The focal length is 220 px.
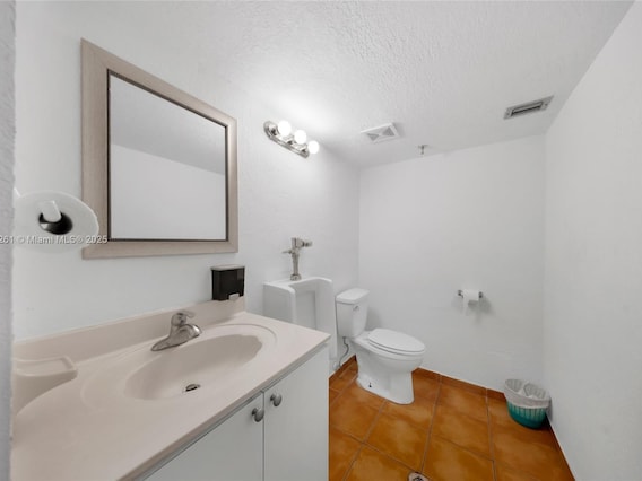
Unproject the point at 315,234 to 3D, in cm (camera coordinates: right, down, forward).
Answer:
(-4, -5, 173)

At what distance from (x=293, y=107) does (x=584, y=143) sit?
58.6 inches

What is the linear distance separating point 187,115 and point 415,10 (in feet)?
3.27

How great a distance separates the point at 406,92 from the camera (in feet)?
3.93

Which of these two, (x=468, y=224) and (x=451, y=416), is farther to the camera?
(x=468, y=224)

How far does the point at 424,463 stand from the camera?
1191 millimetres

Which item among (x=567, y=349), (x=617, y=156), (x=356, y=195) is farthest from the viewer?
(x=356, y=195)

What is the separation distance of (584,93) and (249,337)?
6.22 ft

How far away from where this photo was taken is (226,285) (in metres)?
1.07

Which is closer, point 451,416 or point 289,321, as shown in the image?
point 289,321

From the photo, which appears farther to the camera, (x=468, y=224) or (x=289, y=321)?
(x=468, y=224)

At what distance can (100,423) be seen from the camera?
19.1 inches

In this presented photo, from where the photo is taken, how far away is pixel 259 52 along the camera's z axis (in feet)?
3.21

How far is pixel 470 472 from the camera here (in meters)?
1.15

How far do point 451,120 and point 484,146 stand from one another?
525 mm

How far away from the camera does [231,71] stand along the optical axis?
1.09 meters

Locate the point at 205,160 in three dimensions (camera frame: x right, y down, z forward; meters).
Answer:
(-0.55, -0.38, 1.06)

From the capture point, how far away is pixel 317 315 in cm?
161

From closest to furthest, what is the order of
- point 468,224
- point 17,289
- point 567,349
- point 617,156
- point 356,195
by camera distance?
point 17,289 < point 617,156 < point 567,349 < point 468,224 < point 356,195

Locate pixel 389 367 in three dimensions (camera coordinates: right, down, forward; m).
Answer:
(0.50, 0.92, 1.62)

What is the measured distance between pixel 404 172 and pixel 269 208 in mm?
1360

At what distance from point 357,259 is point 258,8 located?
1.92 metres

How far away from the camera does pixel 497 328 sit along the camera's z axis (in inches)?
66.8
